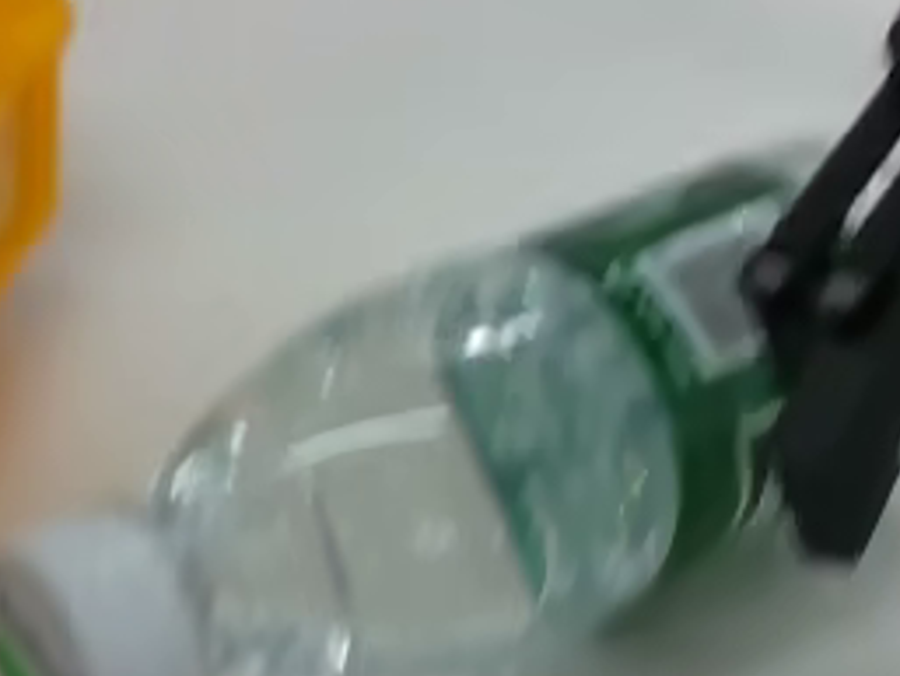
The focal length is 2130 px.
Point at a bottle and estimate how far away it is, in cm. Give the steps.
Location: (492, 450)
Opposite edges: (357, 302), (504, 662)
Span in the image = √((504 − 357)² + (662 − 302)²) = 389 px
Actual span ≈ 5.9 cm
Depth = focal length × actual span / span in the image = 2130 × 5.9 / 389 = 32.3 cm
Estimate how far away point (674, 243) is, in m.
0.335
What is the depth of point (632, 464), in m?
0.315
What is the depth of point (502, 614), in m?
0.311
